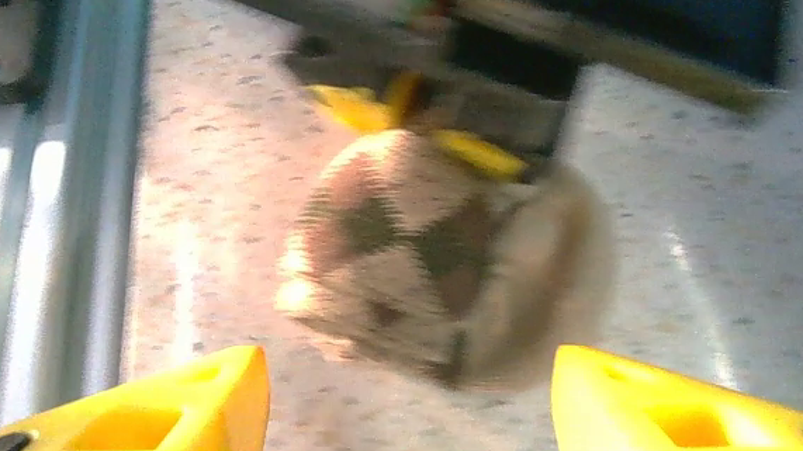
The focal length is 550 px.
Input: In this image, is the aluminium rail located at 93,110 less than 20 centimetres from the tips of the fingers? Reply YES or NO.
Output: YES
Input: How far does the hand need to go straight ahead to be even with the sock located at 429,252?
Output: About 0.040 metres along the axis.
